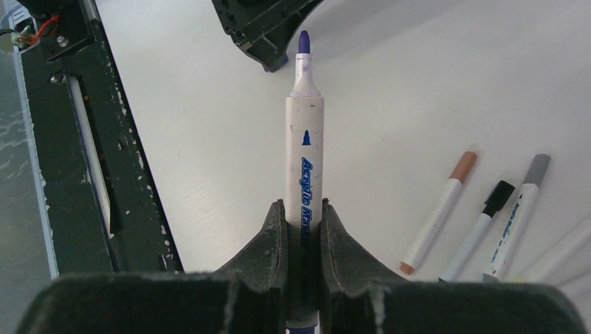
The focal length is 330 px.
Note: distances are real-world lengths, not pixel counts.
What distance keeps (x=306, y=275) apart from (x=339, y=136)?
0.875ft

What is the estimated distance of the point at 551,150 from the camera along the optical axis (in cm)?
28.2

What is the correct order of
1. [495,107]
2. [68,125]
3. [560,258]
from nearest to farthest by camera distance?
[560,258]
[495,107]
[68,125]

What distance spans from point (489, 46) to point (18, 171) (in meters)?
0.548

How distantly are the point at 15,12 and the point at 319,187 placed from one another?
0.641 m

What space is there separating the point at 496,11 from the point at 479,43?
4.5 centimetres

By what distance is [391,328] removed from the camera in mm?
31

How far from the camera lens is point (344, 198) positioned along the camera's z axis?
1.016 feet

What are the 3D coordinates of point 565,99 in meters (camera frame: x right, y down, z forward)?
(0.250, -0.062, 0.294)

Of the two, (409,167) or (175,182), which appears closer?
(409,167)

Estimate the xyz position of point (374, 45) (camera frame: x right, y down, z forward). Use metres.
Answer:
(0.086, -0.132, 0.361)

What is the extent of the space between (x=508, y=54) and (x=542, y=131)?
3.45 inches

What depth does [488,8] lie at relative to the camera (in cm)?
34.6

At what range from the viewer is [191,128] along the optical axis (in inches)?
14.85

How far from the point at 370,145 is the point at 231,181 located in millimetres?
145

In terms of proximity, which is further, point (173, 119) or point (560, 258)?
point (173, 119)

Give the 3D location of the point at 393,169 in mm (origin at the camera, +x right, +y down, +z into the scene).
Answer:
(92, 3, 309)

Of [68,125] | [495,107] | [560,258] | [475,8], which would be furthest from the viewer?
[68,125]

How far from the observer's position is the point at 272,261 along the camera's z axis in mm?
85

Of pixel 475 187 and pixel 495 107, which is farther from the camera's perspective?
pixel 495 107

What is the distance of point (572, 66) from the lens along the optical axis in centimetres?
30.4

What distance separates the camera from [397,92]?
0.335 metres

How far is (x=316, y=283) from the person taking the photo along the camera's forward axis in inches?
2.60
